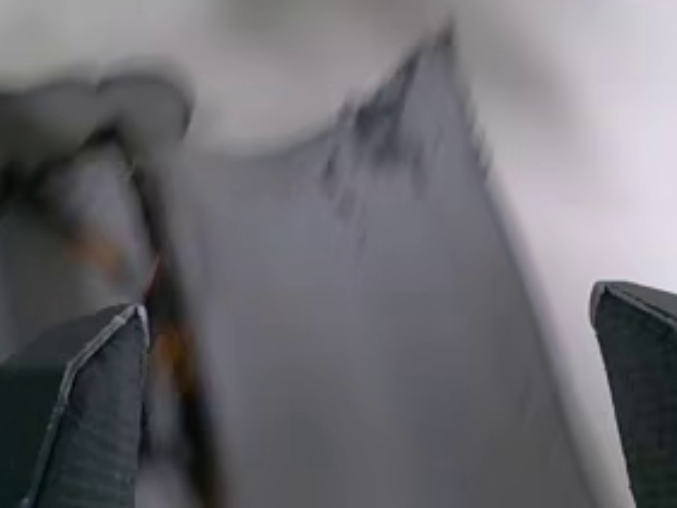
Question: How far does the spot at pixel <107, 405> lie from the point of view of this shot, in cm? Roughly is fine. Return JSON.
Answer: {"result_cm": 8}

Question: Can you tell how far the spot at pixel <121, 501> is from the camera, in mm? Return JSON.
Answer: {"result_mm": 87}

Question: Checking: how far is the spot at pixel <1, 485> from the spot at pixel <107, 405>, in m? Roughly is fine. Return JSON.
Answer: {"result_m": 0.02}

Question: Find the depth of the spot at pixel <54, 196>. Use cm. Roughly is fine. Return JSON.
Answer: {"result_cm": 19}

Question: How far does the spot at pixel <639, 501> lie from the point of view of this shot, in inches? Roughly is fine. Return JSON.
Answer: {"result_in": 4}

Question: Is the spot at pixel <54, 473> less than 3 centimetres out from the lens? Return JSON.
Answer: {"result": false}

